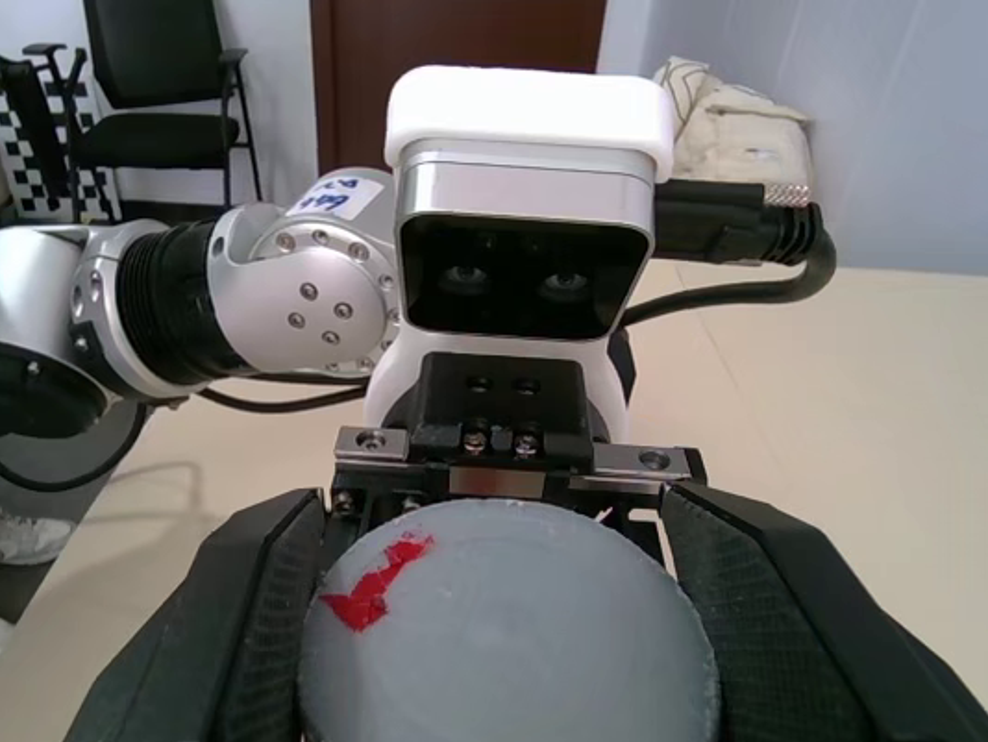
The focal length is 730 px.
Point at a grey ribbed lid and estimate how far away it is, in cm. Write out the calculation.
Location: (507, 683)
Edge pixels: (300, 693), (718, 693)
Apparent span = 718 − 300 = 418 px
True span ≈ 4.4 cm
Distance from the camera = focal length × true span ÷ apparent span = 730 × 4.4 ÷ 418 = 7.7 cm
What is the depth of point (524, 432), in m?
0.143
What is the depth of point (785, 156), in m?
1.061
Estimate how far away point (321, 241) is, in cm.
23.0
